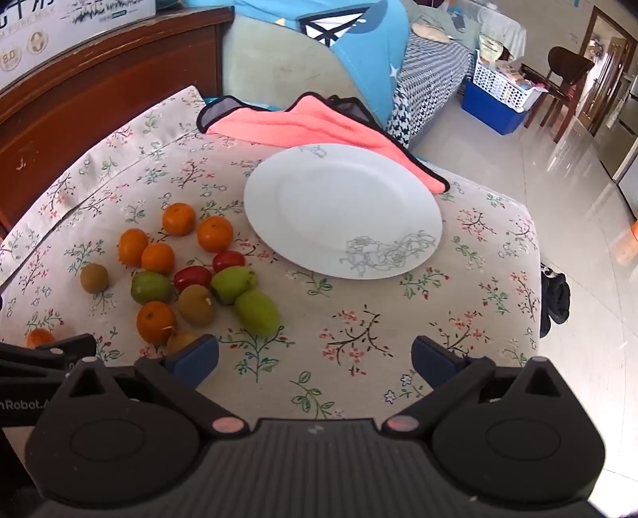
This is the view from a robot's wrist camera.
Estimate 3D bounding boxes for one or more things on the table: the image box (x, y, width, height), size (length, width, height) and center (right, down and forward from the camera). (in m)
1. green fruit: [177, 285, 38, 41]; [0.027, 0.026, 0.022]; [-0.091, 0.037, 0.206] m
2. green fruit: [131, 271, 42, 33]; [0.033, 0.021, 0.024]; [-0.131, 0.026, 0.208] m
3. green fruit: [234, 289, 46, 48]; [0.034, 0.025, 0.024]; [-0.044, 0.043, 0.209] m
4. green fruit: [80, 263, 29, 31]; [0.029, 0.021, 0.021]; [-0.195, 0.018, 0.206] m
5. green fruit: [211, 266, 47, 38]; [0.032, 0.023, 0.024]; [-0.065, 0.022, 0.222] m
6. white plate: [244, 144, 198, 135]; [0.199, 0.192, 0.016]; [0.028, -0.058, 0.303] m

